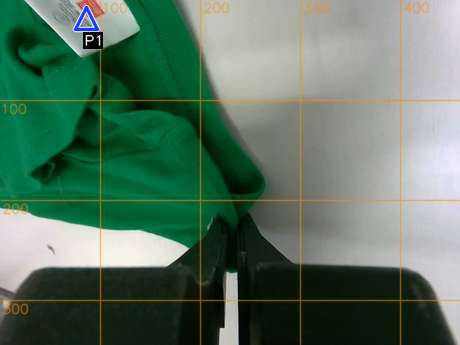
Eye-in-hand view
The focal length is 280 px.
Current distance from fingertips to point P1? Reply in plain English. Close to 4 in.
